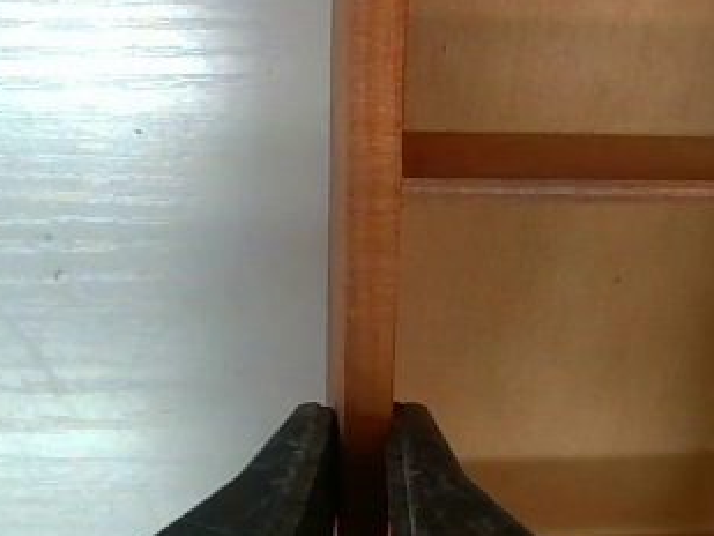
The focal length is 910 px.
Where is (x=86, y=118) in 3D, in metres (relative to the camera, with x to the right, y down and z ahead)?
(-0.047, -0.026, 0.161)

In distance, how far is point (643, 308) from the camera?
0.173 metres

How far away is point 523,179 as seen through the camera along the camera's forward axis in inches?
5.33

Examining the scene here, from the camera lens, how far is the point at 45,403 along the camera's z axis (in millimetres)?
173

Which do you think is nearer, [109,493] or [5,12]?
[5,12]

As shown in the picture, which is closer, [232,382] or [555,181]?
[555,181]

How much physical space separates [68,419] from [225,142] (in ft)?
0.202

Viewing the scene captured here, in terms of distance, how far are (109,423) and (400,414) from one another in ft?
0.235

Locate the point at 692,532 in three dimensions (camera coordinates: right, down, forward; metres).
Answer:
(0.071, 0.056, 0.186)

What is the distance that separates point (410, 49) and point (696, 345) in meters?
0.081

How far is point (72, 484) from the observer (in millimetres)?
178

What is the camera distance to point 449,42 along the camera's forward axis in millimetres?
159

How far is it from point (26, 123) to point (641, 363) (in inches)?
4.84

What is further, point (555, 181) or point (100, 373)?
point (100, 373)

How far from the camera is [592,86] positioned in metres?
0.162

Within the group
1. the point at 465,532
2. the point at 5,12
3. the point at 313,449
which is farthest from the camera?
the point at 5,12

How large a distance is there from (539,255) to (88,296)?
0.275 ft

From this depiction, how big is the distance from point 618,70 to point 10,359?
0.124m

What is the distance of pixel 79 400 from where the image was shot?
174 mm

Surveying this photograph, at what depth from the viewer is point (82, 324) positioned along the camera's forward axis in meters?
0.170

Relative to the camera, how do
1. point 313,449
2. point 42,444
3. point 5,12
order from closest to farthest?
point 313,449 < point 5,12 < point 42,444

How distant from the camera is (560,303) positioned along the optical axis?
17.2 cm

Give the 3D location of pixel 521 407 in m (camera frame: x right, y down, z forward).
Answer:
(0.033, 0.028, 0.178)
